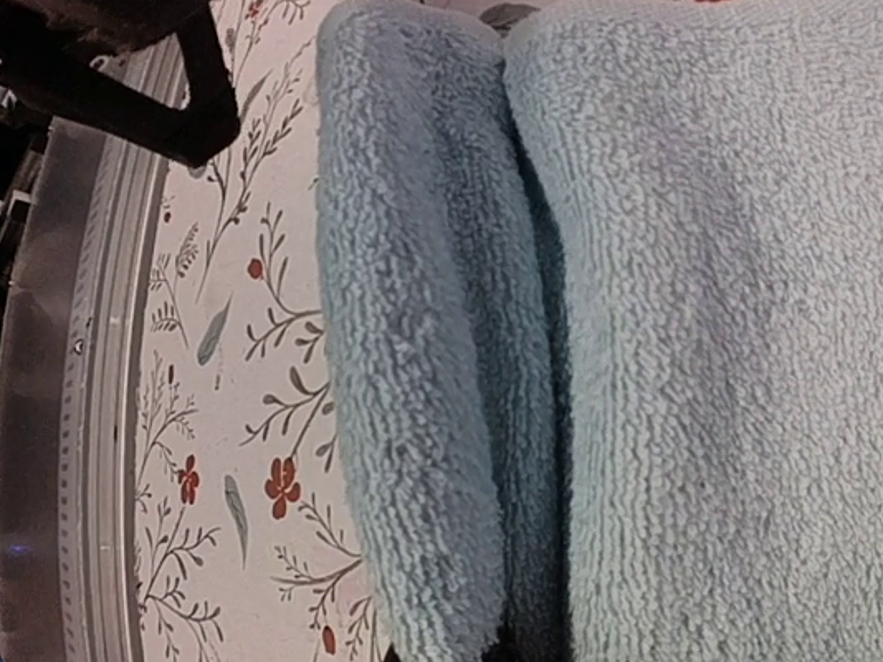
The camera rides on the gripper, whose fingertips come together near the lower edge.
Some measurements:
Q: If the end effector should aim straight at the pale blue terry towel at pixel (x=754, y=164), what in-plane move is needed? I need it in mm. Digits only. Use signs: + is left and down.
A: (-52, -81)
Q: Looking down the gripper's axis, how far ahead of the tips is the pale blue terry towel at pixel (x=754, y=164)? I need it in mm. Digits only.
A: 27
